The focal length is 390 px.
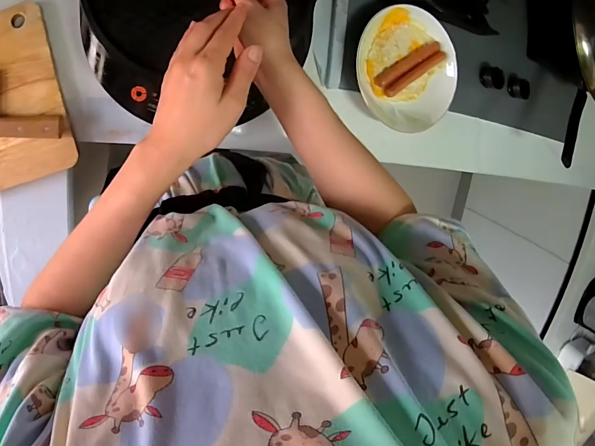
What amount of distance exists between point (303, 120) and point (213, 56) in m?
0.114

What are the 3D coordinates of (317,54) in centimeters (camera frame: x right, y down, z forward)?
(3.9, -25.3, 55.3)

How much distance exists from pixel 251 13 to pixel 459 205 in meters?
1.746

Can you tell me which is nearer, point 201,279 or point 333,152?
point 201,279

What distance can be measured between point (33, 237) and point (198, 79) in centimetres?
41.1

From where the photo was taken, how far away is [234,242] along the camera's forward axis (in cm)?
29.5

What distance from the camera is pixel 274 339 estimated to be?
22.6 cm

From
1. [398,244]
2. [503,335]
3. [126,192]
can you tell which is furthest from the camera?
[398,244]

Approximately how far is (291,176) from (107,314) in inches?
11.85

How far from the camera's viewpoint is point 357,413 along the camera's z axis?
181mm

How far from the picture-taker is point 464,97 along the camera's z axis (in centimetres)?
78.1

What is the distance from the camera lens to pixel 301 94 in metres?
0.373

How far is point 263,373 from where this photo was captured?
20.8cm

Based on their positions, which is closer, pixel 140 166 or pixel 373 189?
pixel 140 166

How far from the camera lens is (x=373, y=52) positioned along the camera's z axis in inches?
22.01

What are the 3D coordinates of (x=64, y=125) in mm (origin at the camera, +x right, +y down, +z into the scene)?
(-309, -130, 440)

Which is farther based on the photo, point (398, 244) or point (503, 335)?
point (398, 244)

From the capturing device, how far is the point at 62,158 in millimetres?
461

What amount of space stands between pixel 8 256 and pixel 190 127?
43.7 centimetres

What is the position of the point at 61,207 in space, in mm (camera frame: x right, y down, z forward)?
(-350, -19, 502)

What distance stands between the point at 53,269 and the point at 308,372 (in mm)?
257

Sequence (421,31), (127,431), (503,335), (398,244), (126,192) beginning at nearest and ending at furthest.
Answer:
(127,431) → (503,335) → (126,192) → (398,244) → (421,31)

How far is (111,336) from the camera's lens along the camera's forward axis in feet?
0.734
